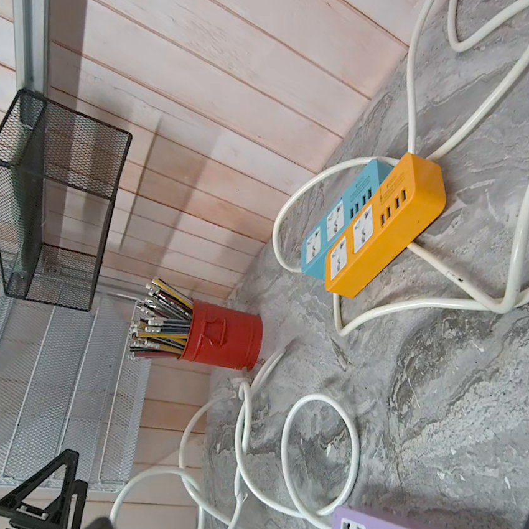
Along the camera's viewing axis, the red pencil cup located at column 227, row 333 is 65.0 cm out.
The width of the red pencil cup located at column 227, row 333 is 10.9 cm.
